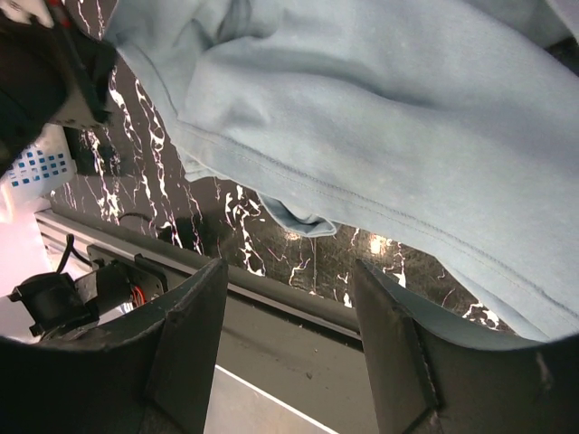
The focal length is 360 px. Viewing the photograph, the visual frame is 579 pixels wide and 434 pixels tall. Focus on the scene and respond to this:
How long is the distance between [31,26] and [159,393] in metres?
0.24

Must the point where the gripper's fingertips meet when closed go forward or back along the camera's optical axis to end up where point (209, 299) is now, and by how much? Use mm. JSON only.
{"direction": "back", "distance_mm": 32}

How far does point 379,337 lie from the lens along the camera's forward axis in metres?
0.11

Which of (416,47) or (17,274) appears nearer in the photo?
(416,47)

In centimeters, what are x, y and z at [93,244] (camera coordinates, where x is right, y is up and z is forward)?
(-32.5, -3.9, 57.3)

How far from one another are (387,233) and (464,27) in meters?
0.12

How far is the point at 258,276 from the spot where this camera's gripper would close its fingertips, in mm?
228

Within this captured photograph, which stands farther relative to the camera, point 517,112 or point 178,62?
point 178,62

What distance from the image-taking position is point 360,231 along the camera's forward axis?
0.28 m

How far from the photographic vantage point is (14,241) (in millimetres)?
675

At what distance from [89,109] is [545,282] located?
0.32m

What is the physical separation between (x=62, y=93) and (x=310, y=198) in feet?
0.58

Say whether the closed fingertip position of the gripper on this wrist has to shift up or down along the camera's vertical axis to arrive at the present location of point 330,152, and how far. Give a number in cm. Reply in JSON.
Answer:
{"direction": "up", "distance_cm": 5.9}

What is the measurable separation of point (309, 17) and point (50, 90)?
0.17 m

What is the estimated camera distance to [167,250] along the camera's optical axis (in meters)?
0.46

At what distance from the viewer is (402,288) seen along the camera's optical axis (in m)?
0.11

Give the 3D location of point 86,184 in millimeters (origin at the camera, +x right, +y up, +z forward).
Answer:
(-309, 54, 525)

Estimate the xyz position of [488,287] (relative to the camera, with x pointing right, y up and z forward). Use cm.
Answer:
(12.4, -4.2, 22.4)

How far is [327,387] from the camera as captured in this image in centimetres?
36.1

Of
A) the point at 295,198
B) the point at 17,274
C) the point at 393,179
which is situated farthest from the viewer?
the point at 17,274

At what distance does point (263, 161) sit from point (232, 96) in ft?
0.18

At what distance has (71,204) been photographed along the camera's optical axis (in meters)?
0.58

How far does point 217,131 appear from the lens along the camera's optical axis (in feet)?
0.78

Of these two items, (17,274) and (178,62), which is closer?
(178,62)

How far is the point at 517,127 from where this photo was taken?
16.7 centimetres

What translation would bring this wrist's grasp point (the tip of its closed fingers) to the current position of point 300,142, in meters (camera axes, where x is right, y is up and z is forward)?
(0.006, 0.066, 0.059)

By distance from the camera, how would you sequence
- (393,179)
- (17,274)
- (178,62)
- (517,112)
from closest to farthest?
(517,112) → (393,179) → (178,62) → (17,274)
